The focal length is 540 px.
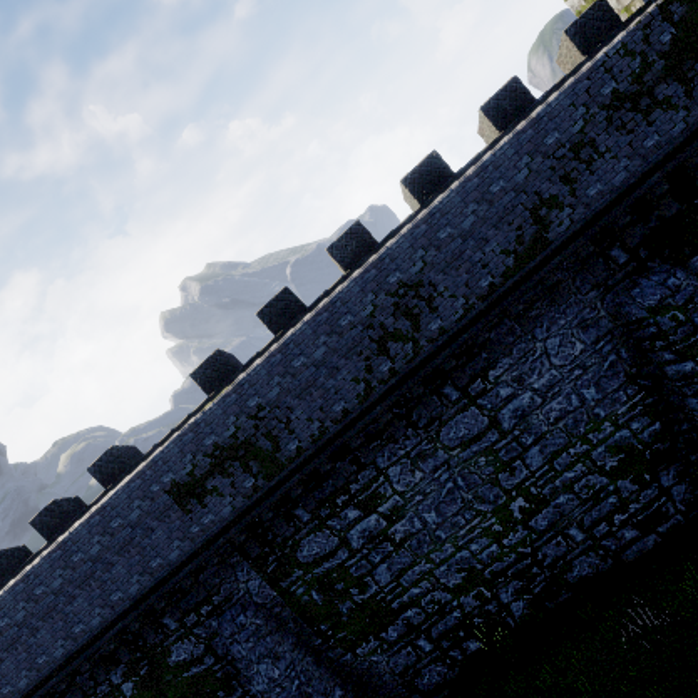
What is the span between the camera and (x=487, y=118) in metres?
16.8

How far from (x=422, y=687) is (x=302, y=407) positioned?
8.74m

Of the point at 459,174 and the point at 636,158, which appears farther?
the point at 459,174

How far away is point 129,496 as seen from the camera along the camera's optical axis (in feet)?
43.1

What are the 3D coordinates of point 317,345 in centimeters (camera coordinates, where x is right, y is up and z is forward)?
(-83, 7, 1299)

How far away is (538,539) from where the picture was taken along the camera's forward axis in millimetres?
14559

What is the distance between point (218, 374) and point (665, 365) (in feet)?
39.7

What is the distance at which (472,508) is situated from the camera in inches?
564

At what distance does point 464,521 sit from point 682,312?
6.97m

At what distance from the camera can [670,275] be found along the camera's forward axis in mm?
13429

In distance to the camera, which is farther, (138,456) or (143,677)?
(138,456)

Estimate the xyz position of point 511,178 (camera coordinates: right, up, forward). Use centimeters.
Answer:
(354, 381, 1284)

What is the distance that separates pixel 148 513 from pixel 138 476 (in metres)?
1.03

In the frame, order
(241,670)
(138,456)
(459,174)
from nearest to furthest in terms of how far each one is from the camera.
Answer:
(241,670) < (459,174) < (138,456)

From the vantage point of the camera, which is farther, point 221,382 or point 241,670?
point 221,382

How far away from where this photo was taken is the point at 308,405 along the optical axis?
43.2ft

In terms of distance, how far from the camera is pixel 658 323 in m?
13.3

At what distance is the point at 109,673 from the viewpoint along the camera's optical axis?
46.6ft

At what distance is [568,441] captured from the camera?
14.3m

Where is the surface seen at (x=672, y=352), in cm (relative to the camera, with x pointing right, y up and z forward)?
(721, -11, 1332)

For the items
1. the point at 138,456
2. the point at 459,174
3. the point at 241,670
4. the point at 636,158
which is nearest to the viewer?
the point at 636,158

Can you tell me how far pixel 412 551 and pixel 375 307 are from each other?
661 cm

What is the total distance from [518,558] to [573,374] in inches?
197
